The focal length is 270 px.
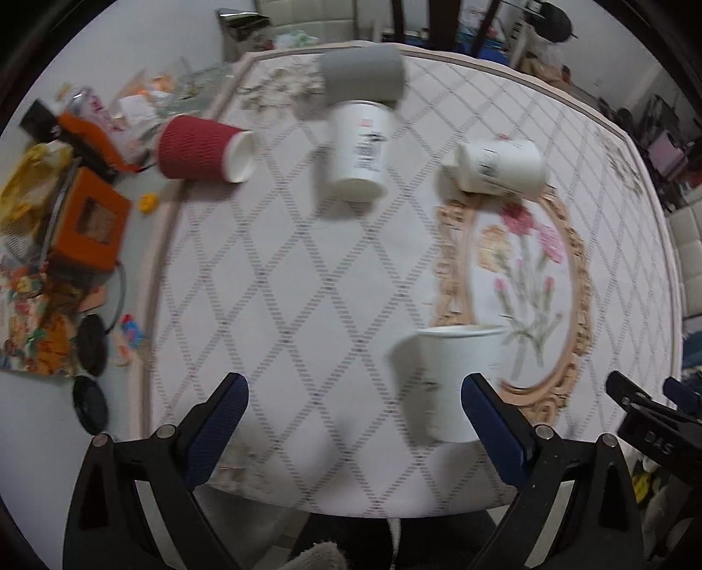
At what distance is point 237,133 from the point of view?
0.249 metres

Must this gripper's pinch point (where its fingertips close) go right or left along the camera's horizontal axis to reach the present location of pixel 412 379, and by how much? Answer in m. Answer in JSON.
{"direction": "right", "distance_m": 0.055}

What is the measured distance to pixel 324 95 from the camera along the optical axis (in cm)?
28.7

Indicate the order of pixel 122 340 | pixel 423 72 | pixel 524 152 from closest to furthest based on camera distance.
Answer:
pixel 524 152 → pixel 122 340 → pixel 423 72

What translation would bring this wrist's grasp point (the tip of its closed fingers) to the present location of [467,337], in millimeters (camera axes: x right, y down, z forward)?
(83, -5, 51)

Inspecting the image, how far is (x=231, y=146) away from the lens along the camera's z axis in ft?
0.822

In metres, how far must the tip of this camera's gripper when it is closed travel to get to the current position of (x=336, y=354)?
0.115

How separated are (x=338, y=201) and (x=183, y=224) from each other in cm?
19.8

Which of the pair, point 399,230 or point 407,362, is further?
point 399,230

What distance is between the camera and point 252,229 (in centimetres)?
27.3

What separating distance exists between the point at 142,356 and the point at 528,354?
0.444 meters

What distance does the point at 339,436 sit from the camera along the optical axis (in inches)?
8.97

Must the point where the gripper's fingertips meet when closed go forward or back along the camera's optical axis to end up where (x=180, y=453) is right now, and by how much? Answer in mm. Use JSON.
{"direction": "back", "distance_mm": 72}

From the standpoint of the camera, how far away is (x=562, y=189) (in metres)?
0.268

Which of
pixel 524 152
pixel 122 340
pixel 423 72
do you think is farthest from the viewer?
pixel 423 72

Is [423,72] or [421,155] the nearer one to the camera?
[421,155]

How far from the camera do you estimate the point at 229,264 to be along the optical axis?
26.7 centimetres

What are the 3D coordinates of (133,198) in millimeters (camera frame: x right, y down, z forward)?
(-352, -158, 304)

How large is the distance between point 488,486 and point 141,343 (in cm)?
43.4

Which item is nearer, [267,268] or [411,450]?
[411,450]

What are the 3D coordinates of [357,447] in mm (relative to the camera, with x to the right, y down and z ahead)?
(5, 142, 225)

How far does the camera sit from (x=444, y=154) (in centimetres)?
28.1

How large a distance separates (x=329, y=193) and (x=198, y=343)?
0.216 meters

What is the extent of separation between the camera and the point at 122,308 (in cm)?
26.9

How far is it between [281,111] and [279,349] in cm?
32.6

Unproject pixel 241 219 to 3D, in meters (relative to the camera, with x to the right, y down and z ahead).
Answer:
(-0.125, -0.087, 0.277)

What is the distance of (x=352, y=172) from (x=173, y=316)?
0.815 ft
